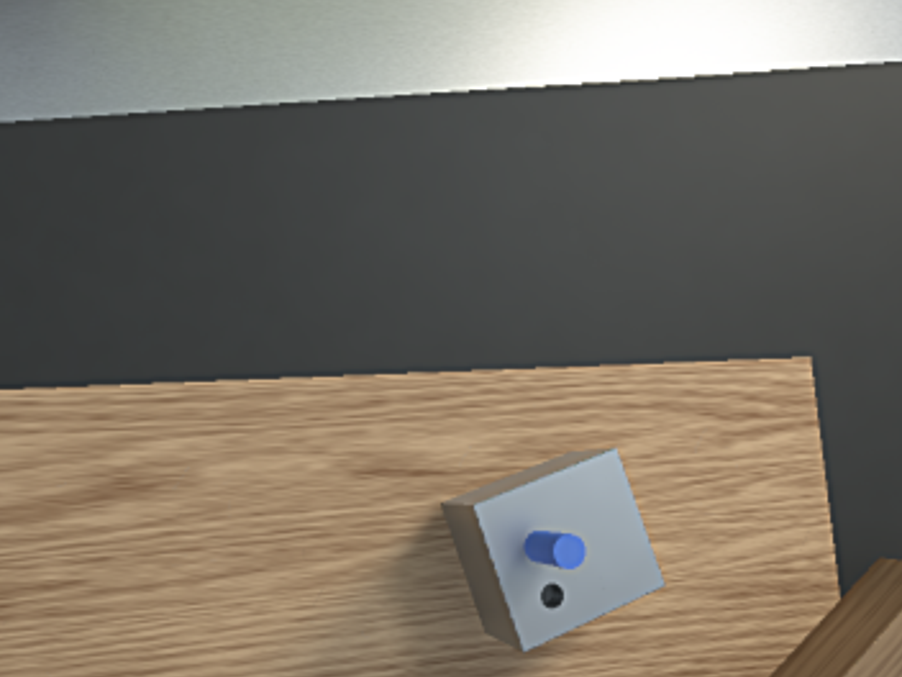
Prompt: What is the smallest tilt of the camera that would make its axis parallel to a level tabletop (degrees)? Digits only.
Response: 73

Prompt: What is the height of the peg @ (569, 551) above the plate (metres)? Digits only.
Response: 0.045

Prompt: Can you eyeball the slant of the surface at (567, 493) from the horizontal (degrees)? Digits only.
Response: 0

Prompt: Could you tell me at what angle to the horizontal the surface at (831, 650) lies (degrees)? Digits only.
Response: 90

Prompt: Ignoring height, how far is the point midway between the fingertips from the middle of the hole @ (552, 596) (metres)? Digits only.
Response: 0.146

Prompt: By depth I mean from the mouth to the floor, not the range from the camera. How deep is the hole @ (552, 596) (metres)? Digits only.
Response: 0.018

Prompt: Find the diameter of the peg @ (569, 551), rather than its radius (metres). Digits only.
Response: 0.017

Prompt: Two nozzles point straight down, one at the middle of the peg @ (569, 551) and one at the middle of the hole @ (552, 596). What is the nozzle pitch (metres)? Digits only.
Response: 0.027

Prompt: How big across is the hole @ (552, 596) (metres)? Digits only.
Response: 0.013

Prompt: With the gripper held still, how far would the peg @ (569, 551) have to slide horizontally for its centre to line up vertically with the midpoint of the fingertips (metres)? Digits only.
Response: 0.136

